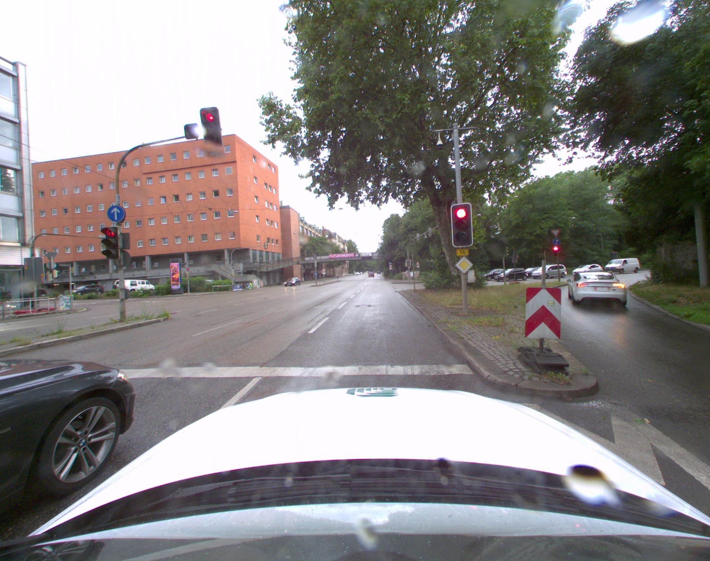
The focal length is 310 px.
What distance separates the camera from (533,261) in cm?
5619

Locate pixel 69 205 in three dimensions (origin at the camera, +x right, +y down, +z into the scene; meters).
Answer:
(-57.18, -14.97, 64.52)

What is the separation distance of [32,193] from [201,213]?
114 feet

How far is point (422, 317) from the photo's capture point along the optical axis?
10205 mm

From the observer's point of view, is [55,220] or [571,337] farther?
[55,220]

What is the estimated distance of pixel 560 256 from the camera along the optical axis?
2325 inches

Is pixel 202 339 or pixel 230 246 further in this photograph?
pixel 230 246

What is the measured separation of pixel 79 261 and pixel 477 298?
260ft

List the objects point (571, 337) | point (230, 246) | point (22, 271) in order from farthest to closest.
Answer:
point (230, 246), point (22, 271), point (571, 337)

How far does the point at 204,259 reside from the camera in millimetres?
62620

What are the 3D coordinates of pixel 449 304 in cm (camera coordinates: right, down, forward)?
(373, 94, 1215)

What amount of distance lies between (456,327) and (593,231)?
67.4 m

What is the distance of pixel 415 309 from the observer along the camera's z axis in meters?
12.3

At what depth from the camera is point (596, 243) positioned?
212ft

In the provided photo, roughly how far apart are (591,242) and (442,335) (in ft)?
212

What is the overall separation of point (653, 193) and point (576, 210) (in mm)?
50707

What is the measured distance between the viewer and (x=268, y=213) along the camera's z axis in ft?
223

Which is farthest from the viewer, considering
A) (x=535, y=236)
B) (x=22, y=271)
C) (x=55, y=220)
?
(x=55, y=220)

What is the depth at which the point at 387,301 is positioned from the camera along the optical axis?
627 inches

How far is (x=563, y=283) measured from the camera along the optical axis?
79.8 ft

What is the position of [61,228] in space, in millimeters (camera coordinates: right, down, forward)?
(-58968, -10435, 64952)

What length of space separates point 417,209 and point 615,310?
47.9m

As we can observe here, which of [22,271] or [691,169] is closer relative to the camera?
[691,169]
